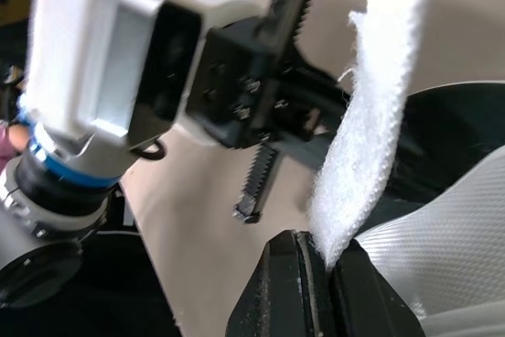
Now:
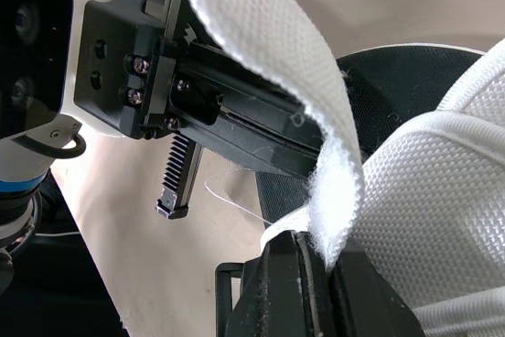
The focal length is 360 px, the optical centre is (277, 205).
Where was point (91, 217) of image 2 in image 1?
[153, 217]
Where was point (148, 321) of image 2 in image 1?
[203, 321]
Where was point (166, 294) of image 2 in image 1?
[224, 296]
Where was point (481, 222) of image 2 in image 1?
out of view
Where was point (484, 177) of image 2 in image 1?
out of view
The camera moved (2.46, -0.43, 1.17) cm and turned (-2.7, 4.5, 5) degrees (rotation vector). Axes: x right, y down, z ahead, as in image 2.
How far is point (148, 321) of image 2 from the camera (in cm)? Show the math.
Match in image 1: (203, 321)
Lens distortion: small
Without the rotation = (203, 321) rotated by (2.7, -4.5, -5) degrees = (184, 312)
Parallax in x = 184 − 148 = 36 px
Pixels from centre = 184 − 277 = -93 px
Depth = (focal length × move right − pixels from centre × move ahead) / parallax = (360 × 2.46 − (-93) × 1.17) / 36 = (885.6 − (-108.81)) / 36 = 994.41 / 36 = 27.6 cm
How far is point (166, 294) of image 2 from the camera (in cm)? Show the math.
Match in image 1: (224, 296)
Lens distortion: small
Without the rotation = (224, 296) rotated by (2.7, -4.5, -5) degrees = (203, 285)
Parallax in x = 203 − 166 = 37 px
Pixels from centre = 203 − 277 = -74 px
Depth = (focal length × move right − pixels from centre × move ahead) / parallax = (360 × 2.46 − (-74) × 1.17) / 37 = (885.6 − (-86.58)) / 37 = 972.18 / 37 = 26.3 cm
